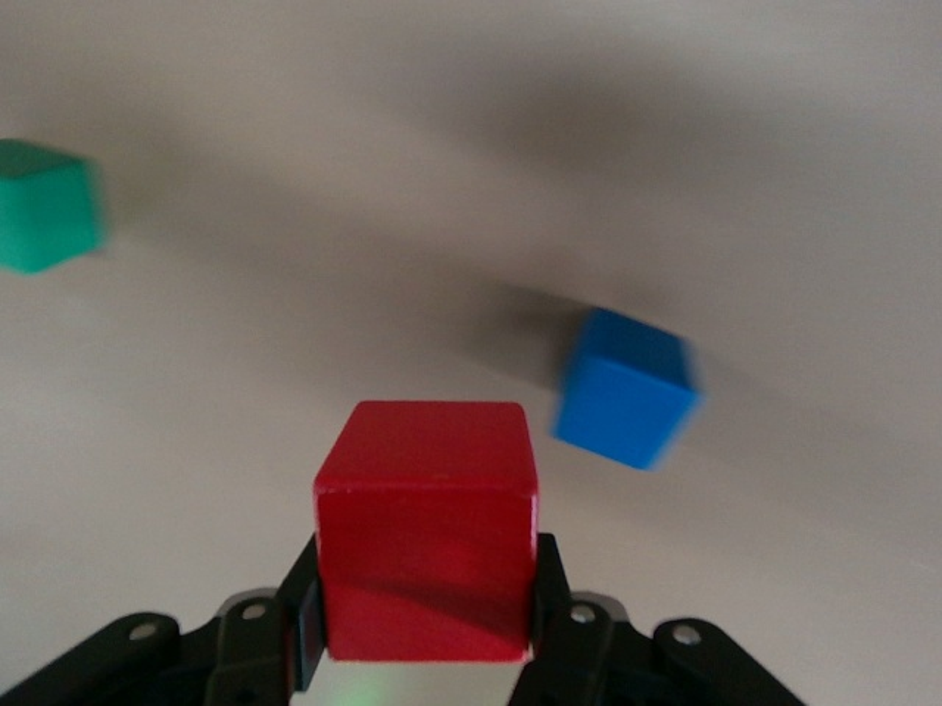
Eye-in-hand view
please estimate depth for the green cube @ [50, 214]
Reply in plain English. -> About 0.289m.
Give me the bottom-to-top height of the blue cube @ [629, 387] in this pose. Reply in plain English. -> It's 0.048m tall.
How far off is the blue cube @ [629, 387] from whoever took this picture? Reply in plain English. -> About 0.242m.
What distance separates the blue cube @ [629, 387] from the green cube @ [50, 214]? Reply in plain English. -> Just about 0.300m.
